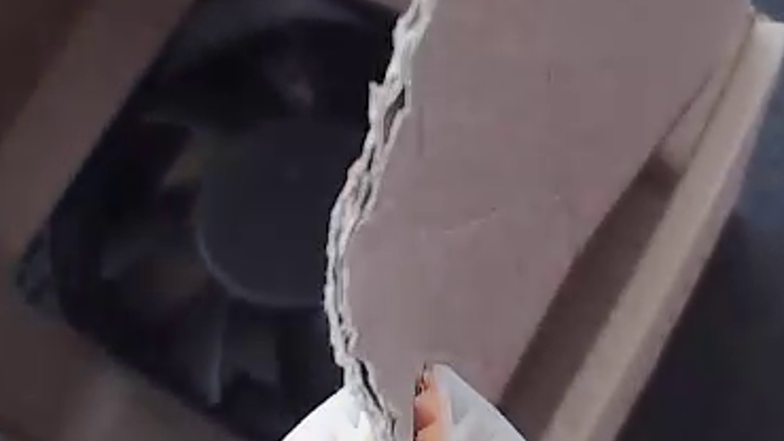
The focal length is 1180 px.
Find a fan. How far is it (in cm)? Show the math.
Location: (176, 253)
Edges: (147, 371), (386, 8)
Size in the image = √((386 − 147)² + (371 − 8)²) = 435 px
Physical size ≈ 8.6 cm
Distance from the camera = focal length × physical size ÷ size in the image = 1180 × 8.6 ÷ 435 = 23.3 cm
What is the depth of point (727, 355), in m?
0.236
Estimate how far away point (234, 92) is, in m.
0.232
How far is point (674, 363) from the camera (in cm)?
23.8
